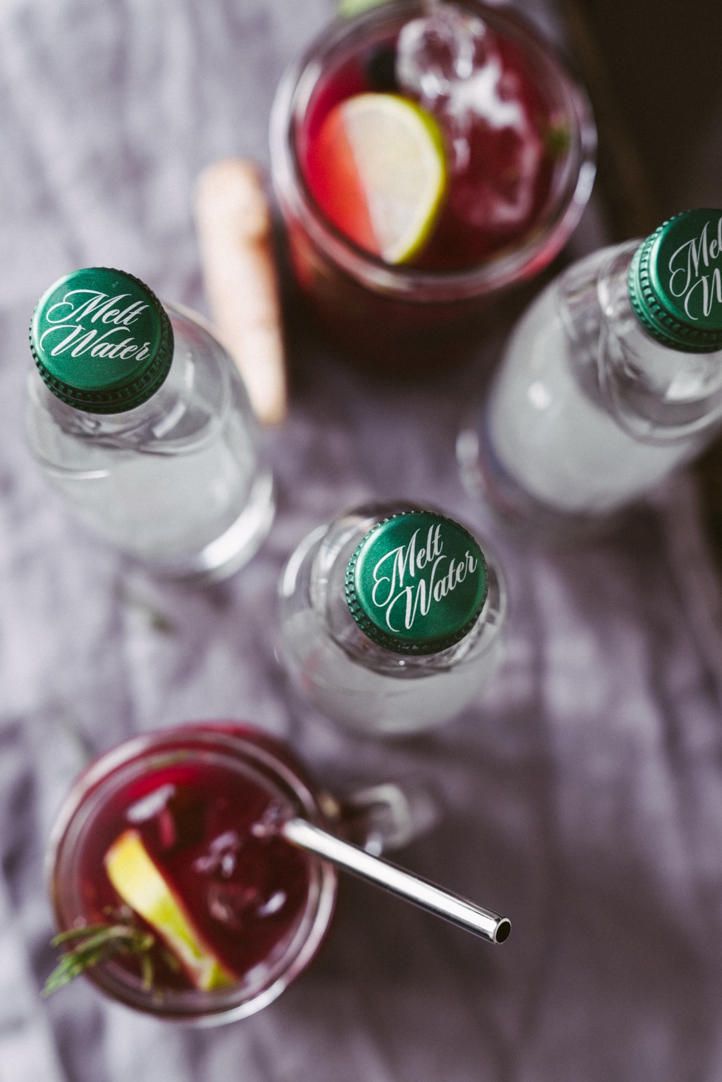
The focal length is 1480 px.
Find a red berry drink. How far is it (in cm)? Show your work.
Pixel: (194, 870)
Edges: (157, 734), (232, 1017)
Size in pixels = √((232 − 157)² + (1017 − 734)²) = 293 px
Real size ≈ 7.4 cm
Depth = focal length × real size / size in pixels = 1480 × 7.4 / 293 = 37.4 cm
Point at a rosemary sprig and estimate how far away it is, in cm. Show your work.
Pixel: (101, 950)
Edges: (48, 977), (154, 936)
Size in pixels = √((154 − 48)² + (977 − 936)²) = 114 px
Real size ≈ 2.8 cm
Depth = focal length × real size / size in pixels = 1480 × 2.8 / 114 = 36.4 cm
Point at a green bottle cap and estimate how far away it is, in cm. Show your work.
Pixel: (417, 582)
Edges: (379, 645), (454, 522)
Size in pixels = √((454 − 379)² + (645 − 522)²) = 144 px
Real size ≈ 3.0 cm
Depth = focal length × real size / size in pixels = 1480 × 3.0 / 144 = 30.8 cm
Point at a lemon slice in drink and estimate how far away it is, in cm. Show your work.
Pixel: (380, 173)
Edges: (365, 95), (398, 262)
Size in pixels = √((398 − 365)² + (262 − 95)²) = 170 px
Real size ≈ 4.5 cm
Depth = focal length × real size / size in pixels = 1480 × 4.5 / 170 = 39.2 cm
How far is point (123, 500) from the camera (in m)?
0.36
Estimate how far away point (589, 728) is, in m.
0.43
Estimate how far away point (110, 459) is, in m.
0.34
